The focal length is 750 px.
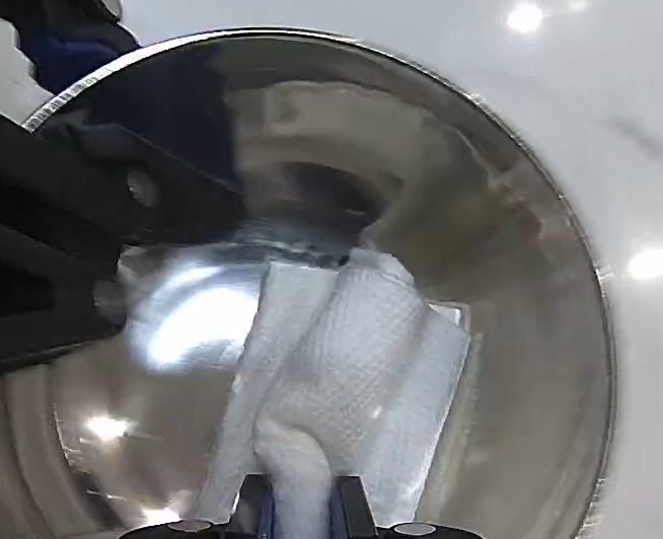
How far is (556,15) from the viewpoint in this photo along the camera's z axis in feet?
0.738

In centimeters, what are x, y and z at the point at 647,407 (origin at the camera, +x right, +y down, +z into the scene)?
(9.1, 3.9, 20.2)

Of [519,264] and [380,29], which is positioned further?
[380,29]

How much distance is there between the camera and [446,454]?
0.463 ft

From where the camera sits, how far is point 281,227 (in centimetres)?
14.8

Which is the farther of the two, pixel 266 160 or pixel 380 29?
pixel 380 29

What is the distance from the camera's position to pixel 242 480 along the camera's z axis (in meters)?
0.136

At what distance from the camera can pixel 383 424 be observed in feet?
0.452

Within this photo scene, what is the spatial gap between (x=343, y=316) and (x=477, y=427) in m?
0.034

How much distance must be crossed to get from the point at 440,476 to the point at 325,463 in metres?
0.024

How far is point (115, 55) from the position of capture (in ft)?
0.428

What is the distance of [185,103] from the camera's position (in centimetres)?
13.9

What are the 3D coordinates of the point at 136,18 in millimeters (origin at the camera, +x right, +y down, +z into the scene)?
(-55, -72, 205)

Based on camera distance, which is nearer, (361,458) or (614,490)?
(361,458)

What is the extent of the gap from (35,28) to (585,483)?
0.128 metres

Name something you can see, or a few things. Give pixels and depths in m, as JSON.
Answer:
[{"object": "bowl", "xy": [512, 232], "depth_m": 0.137}, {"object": "white paper towel", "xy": [356, 359], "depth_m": 0.138}]

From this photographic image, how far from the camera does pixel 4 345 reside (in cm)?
8.5

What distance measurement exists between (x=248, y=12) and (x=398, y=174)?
0.097m
